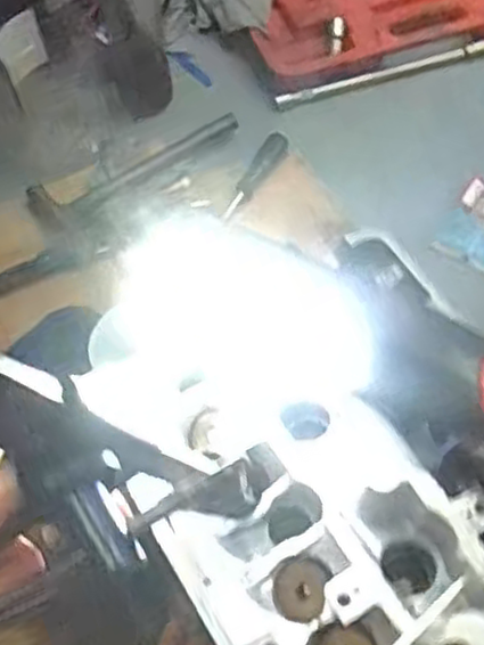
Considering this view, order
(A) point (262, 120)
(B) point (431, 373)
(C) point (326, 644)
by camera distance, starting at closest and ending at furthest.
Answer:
1. (C) point (326, 644)
2. (B) point (431, 373)
3. (A) point (262, 120)

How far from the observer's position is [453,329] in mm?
441

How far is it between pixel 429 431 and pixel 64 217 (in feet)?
2.031

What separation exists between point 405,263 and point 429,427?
91 mm

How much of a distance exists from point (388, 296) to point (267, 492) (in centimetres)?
13.2

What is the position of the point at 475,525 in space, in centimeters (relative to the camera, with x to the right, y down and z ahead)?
(10.9, 9.5, 37.7)

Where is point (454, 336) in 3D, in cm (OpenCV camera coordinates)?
(11.6, 0.8, 44.2)

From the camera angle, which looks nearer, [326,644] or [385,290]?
[326,644]

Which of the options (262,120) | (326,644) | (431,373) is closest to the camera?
(326,644)

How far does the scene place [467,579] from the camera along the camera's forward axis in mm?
370

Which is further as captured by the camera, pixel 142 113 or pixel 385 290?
pixel 142 113

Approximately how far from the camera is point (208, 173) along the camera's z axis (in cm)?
92.3

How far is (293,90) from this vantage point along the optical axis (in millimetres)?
967

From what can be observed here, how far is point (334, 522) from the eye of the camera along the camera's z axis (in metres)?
0.386

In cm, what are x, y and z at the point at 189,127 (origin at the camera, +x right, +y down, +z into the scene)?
(-5.9, -22.6, 95.3)

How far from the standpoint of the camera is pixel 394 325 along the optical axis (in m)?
0.452

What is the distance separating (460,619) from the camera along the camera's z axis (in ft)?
1.160

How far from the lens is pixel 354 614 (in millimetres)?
362

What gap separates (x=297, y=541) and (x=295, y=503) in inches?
1.15

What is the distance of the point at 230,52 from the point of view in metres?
0.992

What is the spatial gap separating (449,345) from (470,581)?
0.420 feet
